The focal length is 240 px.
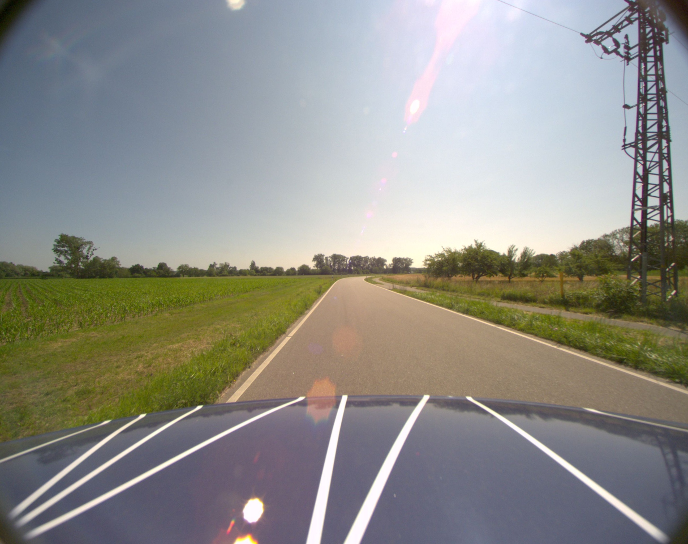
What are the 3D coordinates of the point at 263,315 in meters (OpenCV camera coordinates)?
(-4.88, 2.43, 14.34)

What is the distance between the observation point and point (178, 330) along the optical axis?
1024 cm

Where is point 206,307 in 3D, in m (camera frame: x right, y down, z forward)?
(-9.65, 2.25, 16.81)

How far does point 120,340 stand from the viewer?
28.9ft

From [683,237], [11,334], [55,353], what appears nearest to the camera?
[55,353]

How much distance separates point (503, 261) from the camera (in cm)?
3220

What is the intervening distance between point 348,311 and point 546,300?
36.3 feet

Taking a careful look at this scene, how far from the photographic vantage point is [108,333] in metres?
9.46

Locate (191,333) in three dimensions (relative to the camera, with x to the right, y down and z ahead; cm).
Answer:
(-646, 244, 1013)

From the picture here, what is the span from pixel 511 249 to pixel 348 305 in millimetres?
29901

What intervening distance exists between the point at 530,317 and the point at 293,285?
117 feet

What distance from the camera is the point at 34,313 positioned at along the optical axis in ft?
46.1

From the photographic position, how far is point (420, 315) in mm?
9503

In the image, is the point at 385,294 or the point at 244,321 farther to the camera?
the point at 385,294

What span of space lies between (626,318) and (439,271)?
79.1ft

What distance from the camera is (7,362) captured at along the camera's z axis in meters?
6.49

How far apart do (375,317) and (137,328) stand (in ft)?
33.7

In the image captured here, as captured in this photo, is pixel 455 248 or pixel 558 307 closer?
pixel 558 307

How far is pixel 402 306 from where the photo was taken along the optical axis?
1201cm

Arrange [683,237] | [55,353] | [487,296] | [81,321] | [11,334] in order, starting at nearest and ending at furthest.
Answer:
1. [55,353]
2. [11,334]
3. [81,321]
4. [487,296]
5. [683,237]

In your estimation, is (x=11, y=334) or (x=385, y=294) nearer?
(x=11, y=334)

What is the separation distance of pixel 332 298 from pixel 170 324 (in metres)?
8.80

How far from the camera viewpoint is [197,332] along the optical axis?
1008 centimetres
